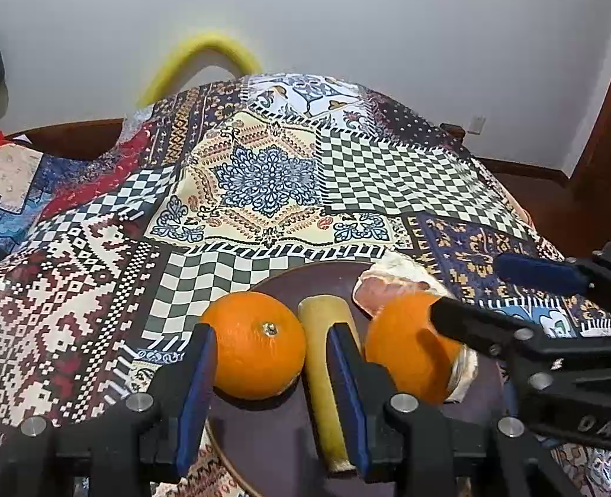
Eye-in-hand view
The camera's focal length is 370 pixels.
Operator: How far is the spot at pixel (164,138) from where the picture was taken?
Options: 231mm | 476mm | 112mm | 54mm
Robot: 476mm
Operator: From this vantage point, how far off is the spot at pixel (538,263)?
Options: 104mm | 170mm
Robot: 170mm
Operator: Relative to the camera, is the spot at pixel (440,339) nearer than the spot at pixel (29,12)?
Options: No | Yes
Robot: Yes
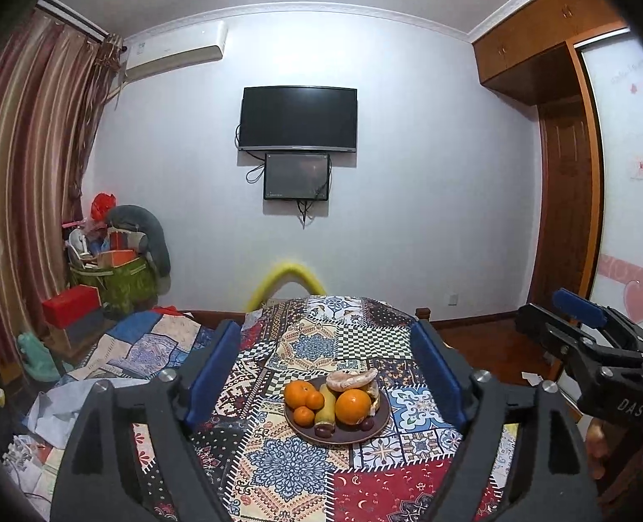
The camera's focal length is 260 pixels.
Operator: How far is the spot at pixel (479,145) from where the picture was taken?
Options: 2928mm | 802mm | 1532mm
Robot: 1532mm
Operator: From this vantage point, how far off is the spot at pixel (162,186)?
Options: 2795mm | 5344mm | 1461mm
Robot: 1461mm
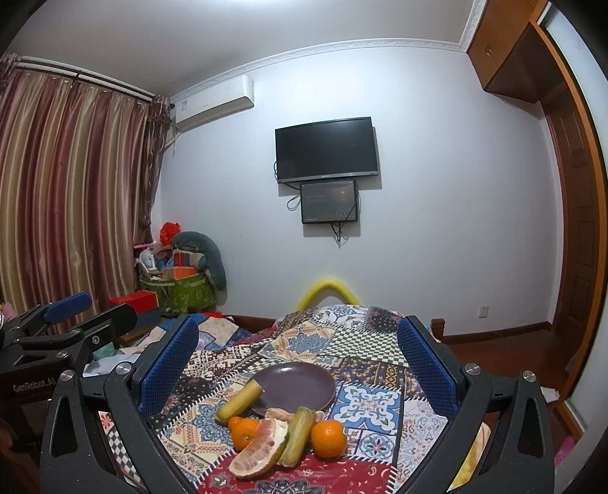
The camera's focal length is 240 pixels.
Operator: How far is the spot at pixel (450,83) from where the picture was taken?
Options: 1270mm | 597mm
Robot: 1270mm
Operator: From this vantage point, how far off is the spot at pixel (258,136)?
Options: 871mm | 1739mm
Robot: 1739mm
